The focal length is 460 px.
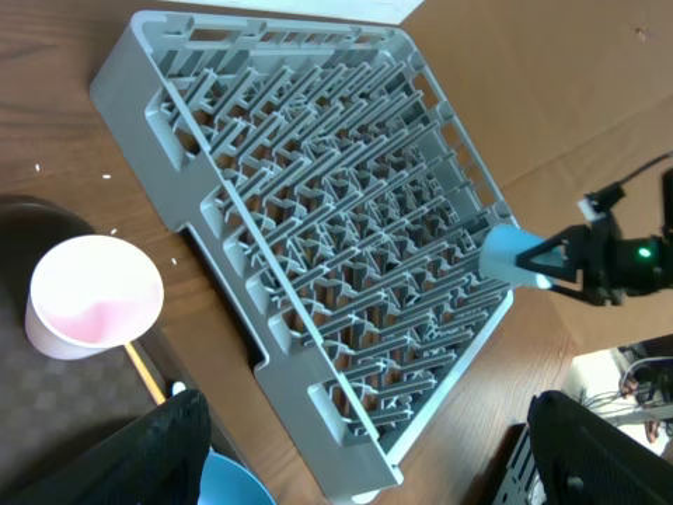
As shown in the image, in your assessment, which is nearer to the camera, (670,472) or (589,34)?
(670,472)

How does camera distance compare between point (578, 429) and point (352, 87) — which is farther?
point (352, 87)

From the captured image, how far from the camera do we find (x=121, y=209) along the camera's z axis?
0.426m

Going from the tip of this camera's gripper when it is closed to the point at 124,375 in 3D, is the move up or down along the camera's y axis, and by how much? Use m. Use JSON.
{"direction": "down", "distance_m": 0.063}

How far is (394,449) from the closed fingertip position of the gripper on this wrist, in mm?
432

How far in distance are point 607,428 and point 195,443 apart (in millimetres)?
77

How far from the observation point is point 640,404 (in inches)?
89.89

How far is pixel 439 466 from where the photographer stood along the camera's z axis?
554mm

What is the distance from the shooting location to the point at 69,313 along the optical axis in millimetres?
328

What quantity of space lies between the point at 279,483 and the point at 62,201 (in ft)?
1.016

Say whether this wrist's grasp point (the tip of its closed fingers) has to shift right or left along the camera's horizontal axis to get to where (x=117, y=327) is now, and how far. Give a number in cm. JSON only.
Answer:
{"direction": "left", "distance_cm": 15.7}

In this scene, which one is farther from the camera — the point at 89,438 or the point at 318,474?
the point at 318,474

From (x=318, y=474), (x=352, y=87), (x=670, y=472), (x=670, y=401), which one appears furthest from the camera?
(x=670, y=401)

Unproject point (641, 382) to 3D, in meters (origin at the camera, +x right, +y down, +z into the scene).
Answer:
(1.676, 0.714, 2.357)

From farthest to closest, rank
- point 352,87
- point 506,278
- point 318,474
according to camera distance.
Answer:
1. point 352,87
2. point 506,278
3. point 318,474

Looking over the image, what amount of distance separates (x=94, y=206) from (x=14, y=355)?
137 mm

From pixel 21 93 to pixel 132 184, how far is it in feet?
0.369

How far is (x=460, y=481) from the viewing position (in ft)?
1.860

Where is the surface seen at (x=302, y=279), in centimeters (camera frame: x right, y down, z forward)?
(-3.6, 3.0, 50.5)

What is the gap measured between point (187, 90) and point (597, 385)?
2790mm

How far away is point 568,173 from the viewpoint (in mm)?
836

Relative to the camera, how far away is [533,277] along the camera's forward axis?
1.762ft

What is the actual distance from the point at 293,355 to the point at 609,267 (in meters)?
0.347

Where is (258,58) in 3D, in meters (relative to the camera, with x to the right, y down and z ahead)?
(-0.091, -0.229, 0.545)

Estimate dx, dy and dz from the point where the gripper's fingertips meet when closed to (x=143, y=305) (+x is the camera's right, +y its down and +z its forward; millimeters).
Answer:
(-141, 3, 235)

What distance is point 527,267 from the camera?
1.717 feet

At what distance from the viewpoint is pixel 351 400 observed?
385mm
